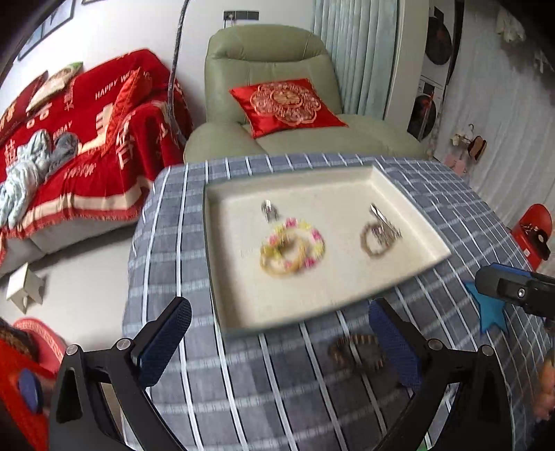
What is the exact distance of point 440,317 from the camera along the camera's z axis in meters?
0.186

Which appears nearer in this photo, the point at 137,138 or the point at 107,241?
the point at 137,138

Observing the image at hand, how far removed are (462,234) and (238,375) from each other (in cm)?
41.0

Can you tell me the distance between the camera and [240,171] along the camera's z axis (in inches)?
14.57

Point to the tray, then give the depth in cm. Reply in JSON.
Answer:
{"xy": [409, 274], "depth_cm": 22.7}

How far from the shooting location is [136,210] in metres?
0.690

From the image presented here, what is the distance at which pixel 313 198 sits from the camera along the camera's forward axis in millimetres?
313

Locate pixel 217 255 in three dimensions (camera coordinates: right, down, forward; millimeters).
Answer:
(-70, 20, 235)

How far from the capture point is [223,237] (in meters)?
0.255

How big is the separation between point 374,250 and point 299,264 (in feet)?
0.326

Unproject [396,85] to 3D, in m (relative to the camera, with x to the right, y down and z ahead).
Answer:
(0.685, -0.888, 0.879)

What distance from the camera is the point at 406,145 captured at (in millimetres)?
726

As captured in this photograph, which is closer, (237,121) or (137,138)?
(137,138)

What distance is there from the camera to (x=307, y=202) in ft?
1.012

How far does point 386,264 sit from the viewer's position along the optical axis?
0.236 metres

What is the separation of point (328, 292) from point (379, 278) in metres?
0.065

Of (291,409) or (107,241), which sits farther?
(107,241)

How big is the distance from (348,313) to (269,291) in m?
0.084

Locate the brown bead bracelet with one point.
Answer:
(357, 350)
